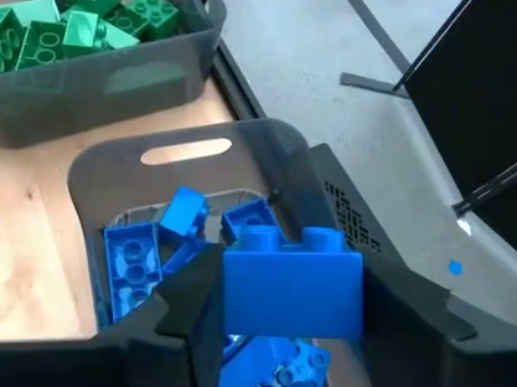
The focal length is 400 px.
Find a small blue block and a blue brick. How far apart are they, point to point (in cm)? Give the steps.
Small blue block: pixel (184, 218), depth ≈ 26.3 cm
Blue brick: pixel (253, 213), depth ≈ 28.4 cm
Gap in the image plane ≈ 4.5 cm
Depth gap = 28.4 − 26.3 = 2.1 cm
Distance = √(gap in the image plane² + depth gap²) = √(4.5² + 2.1²) = 5.0 cm
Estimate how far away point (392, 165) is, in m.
1.41
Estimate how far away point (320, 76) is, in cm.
154.9
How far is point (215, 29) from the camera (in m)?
0.28
